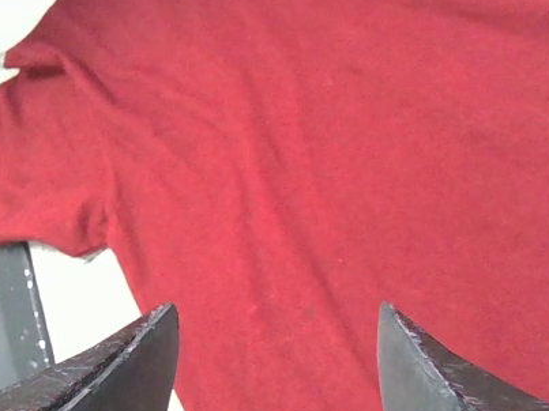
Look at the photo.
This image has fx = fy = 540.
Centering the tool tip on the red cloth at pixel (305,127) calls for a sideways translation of 1.1 cm to the right.
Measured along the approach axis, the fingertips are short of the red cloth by 21.5 cm.
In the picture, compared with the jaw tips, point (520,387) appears lower.
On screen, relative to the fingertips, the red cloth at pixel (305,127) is higher.
